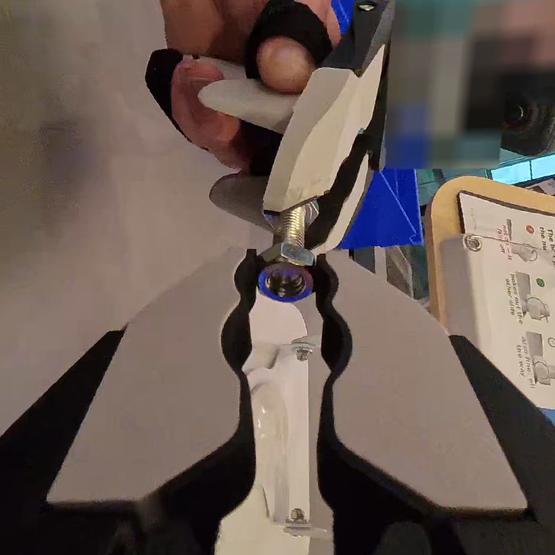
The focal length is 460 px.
Determine whether the silver hexagonal nut at (x=286, y=255) is positioned at a distance of less than 7 cm from the camera. Return a boolean.
Answer:
False
Determine whether the spot at (x=109, y=53) is positioned at a distance of less than 13 cm from the camera. Return a boolean.
Answer:
False
Determine whether the spot at (x=508, y=422) is positioned at a distance of less than 5 cm from the camera. Return a boolean.
Answer:
False
Determine whether the spot at (x=210, y=64) is positioned at a distance of less than 40 cm from the camera. Return a boolean.
Answer:
True
Determine whether the spot at (x=397, y=237) is positioned at a distance of less than 40 cm from the camera. Return a boolean.
Answer:
False
Determine whether the spot at (x=206, y=288) is positioned at a distance of less than 5 cm from the camera. Return a boolean.
Answer:
False
How far are the silver hexagonal nut at (x=286, y=255) and the spot at (x=508, y=422) from each other? Report lengths in centimetres.
Answer:
7.0 cm
distance the spot at (x=206, y=288) and the spot at (x=397, y=237)
Report lengths in centimetres.
Answer:
44.1 cm
